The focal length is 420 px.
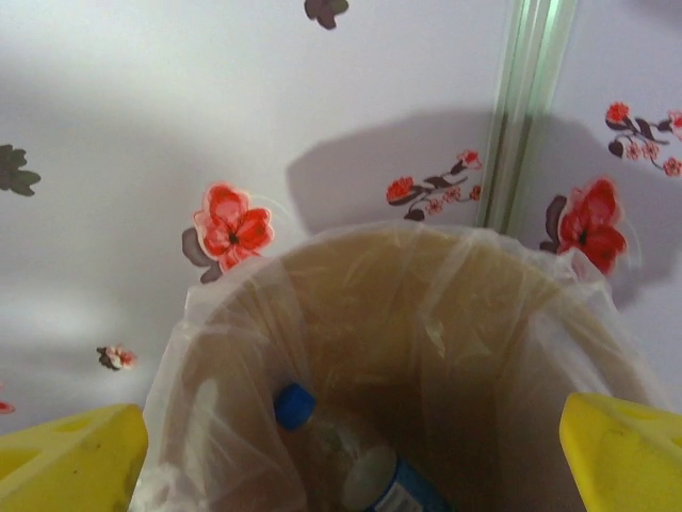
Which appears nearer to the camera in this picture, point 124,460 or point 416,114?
point 124,460

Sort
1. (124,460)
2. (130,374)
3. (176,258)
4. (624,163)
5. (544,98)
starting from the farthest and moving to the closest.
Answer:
(130,374)
(176,258)
(544,98)
(624,163)
(124,460)

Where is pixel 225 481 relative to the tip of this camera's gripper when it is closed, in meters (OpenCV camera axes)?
(-0.064, 0.082, 0.123)

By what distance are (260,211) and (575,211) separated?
287 mm

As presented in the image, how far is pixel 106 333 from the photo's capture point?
0.433 meters

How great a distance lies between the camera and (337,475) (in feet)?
1.023

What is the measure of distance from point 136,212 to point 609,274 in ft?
1.346

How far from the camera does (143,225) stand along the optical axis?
14.52 inches

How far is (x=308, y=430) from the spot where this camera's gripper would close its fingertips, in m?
0.238

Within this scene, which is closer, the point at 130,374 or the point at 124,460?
the point at 124,460

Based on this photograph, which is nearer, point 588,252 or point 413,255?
point 413,255

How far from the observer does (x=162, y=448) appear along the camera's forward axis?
182mm

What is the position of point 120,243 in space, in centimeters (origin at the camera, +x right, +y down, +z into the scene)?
(-20.2, -1.2, 37.4)

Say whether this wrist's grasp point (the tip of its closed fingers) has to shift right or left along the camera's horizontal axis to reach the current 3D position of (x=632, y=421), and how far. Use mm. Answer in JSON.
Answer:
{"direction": "right", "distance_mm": 51}

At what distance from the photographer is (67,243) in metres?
0.360

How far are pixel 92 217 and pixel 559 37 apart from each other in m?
0.413

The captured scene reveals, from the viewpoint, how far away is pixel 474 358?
282mm

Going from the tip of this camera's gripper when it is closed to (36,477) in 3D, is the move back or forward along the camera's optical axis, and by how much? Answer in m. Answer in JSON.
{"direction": "back", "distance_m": 0.029}

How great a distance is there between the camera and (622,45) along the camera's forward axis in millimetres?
285

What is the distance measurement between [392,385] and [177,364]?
0.220 m

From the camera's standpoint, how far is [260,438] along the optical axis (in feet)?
0.844

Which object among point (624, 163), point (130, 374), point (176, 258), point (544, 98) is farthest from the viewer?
point (130, 374)

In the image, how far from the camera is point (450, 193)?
0.443 metres

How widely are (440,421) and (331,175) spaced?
235 millimetres

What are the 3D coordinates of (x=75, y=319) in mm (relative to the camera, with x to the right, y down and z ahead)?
(-269, 63, 411)

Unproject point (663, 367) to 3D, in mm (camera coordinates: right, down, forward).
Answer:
(250, 87, 321)

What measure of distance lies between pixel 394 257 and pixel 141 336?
31.5 centimetres
